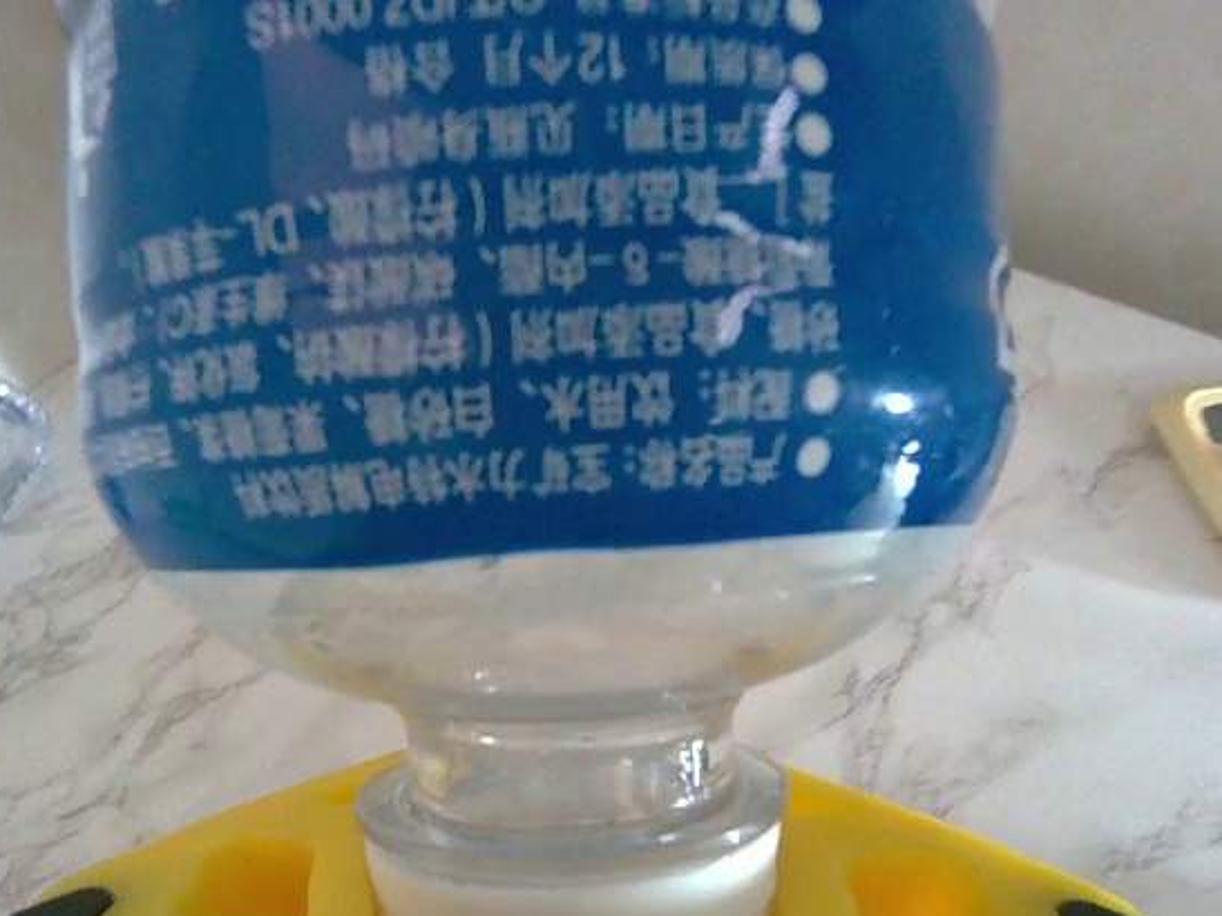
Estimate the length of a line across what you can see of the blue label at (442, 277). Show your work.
Actual span: about 7.5 cm
Opposite edges: (76, 287), (1005, 264)
Span in pixels = sqrt((1005 - 76)^2 + (287 - 264)^2) = 929 px
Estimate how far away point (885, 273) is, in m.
0.062
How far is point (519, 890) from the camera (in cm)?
6.4
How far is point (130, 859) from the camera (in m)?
0.070
